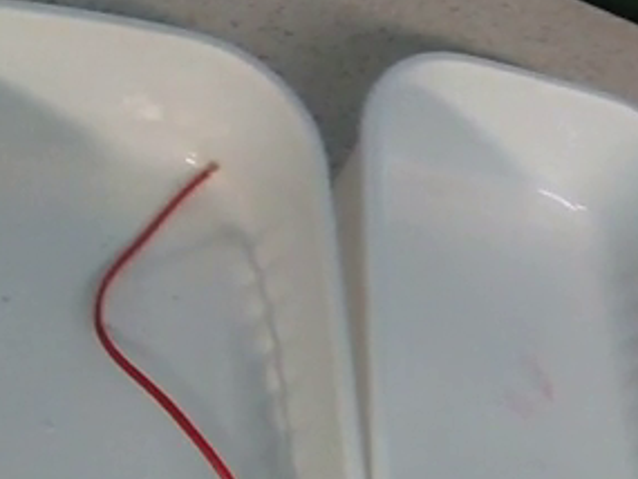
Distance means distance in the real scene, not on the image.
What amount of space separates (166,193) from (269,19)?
4.56 inches

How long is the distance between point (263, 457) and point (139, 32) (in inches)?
5.96

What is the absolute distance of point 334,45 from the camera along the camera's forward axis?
16.32 inches

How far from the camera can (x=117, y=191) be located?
333mm

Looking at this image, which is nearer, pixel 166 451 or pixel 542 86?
pixel 166 451

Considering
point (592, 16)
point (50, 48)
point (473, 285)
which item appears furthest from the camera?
point (592, 16)

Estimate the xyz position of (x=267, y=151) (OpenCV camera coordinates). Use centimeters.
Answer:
(-1.9, -3.2, 31.9)

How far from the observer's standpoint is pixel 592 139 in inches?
15.05

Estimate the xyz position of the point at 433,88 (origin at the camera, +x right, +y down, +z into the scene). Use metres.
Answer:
(0.046, -0.061, 0.350)

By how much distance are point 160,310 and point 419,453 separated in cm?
11.1

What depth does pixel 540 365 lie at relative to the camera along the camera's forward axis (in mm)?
370

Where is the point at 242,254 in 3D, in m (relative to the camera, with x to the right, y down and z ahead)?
(-0.029, 0.005, 0.337)

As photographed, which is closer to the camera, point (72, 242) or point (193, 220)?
point (72, 242)

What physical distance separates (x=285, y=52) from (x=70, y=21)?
13.4 centimetres

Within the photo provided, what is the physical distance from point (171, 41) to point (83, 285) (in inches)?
3.62

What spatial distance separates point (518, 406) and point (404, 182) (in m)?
0.11

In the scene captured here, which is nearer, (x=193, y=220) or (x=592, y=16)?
(x=193, y=220)

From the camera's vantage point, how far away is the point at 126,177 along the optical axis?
0.34 metres

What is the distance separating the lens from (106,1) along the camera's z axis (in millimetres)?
378

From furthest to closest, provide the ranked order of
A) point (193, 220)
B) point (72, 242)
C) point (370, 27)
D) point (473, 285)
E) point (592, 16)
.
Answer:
point (592, 16)
point (370, 27)
point (473, 285)
point (193, 220)
point (72, 242)

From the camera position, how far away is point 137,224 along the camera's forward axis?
0.33 meters

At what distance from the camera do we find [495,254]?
1.272 feet

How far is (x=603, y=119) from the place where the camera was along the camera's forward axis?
37.3 centimetres
